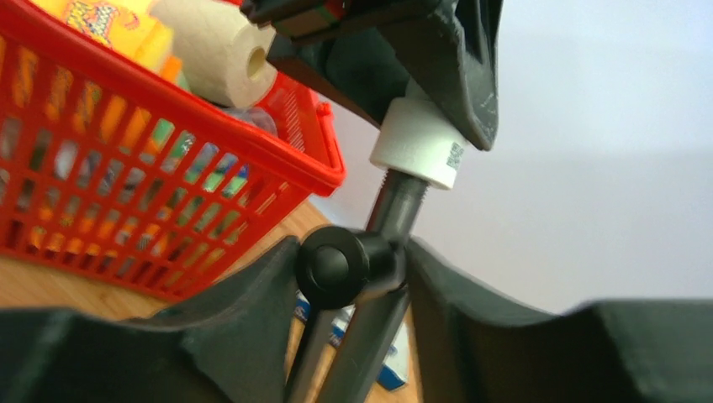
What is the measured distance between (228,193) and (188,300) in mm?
229

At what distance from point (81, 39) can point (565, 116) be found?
0.657m

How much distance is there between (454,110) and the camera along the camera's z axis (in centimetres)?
12.6

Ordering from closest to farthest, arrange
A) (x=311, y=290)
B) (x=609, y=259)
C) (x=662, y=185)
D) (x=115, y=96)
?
(x=311, y=290) < (x=115, y=96) < (x=662, y=185) < (x=609, y=259)

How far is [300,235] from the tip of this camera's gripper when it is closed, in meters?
0.502

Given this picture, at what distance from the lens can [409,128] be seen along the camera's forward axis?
0.140 metres

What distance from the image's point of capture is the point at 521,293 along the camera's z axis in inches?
27.22

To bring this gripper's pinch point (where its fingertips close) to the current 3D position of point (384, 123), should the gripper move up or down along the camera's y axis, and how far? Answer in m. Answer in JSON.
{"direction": "up", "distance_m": 0.050}

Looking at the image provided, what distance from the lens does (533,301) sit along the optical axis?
0.688m

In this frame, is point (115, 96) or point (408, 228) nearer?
point (408, 228)

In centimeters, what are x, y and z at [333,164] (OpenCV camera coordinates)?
(-1.7, -3.0, 30.6)

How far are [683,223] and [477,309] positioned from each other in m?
0.736

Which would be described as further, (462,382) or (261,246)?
(261,246)

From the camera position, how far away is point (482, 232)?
2.260ft

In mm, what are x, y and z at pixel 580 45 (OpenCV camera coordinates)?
(370, -250, 580)

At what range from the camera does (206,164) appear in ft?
0.903

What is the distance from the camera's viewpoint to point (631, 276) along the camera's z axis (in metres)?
0.630

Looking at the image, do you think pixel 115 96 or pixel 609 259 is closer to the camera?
pixel 115 96

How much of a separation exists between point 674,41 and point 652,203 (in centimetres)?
25.3

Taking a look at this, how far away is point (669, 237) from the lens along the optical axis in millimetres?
600

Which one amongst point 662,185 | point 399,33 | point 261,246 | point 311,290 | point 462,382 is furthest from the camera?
point 662,185

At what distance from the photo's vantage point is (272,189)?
11.47 inches

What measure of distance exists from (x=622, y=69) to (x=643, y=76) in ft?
0.107

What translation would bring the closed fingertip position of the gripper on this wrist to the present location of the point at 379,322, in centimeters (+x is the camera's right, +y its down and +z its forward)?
(1.7, 3.5, 0.4)

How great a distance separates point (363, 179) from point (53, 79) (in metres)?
0.558

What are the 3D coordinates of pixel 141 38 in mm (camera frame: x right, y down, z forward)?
(-144, -110, 244)

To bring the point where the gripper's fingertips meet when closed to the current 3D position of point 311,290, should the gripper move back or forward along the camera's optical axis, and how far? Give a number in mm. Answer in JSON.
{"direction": "back", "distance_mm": 18}
